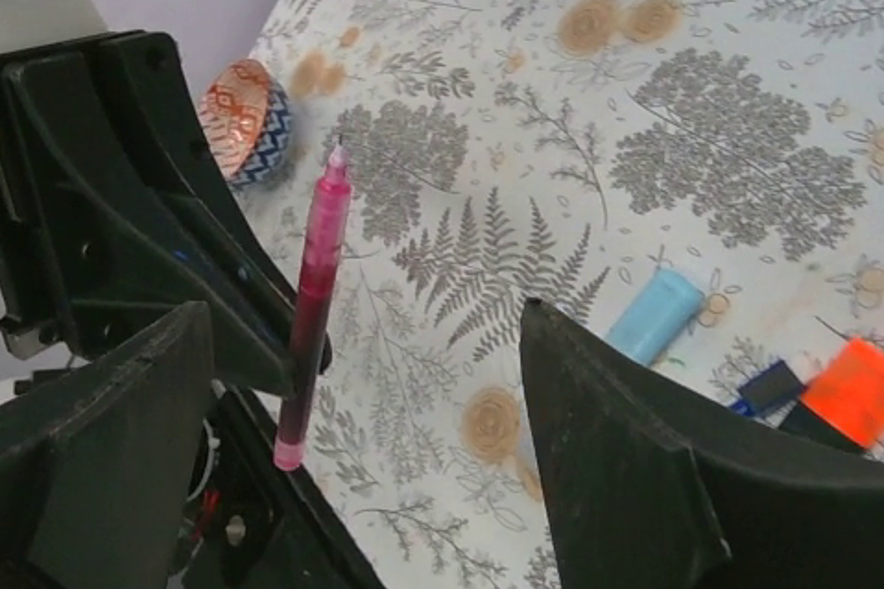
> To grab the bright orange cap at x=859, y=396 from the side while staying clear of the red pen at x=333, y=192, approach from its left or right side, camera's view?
right
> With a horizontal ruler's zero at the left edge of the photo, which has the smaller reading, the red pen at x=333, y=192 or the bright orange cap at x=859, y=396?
the red pen
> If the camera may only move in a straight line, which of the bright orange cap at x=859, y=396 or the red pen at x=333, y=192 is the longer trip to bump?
the bright orange cap
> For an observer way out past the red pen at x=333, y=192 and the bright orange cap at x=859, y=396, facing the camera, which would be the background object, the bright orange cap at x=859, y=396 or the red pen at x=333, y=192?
the red pen
